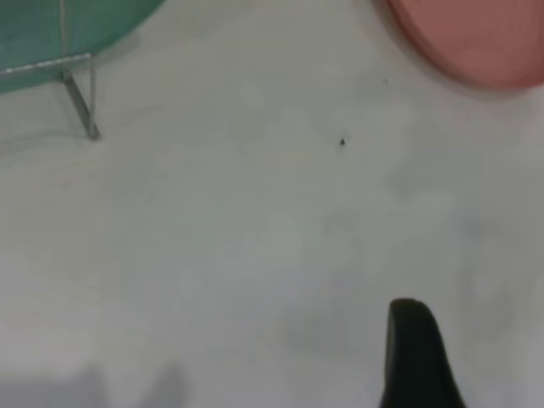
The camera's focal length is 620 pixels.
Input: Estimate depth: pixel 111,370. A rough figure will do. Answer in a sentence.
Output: It's 34 cm away.
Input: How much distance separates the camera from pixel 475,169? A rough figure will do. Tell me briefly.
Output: About 47 cm.
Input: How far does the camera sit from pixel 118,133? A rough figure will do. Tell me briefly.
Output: 37 cm or so.
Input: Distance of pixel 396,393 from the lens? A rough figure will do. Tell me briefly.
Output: Depth: 9 cm.
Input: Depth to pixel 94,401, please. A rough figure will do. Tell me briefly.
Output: 33 cm or so.
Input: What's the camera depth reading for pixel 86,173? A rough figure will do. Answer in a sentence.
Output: That's 36 cm.
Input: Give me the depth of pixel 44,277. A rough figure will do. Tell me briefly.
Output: Depth: 33 cm.
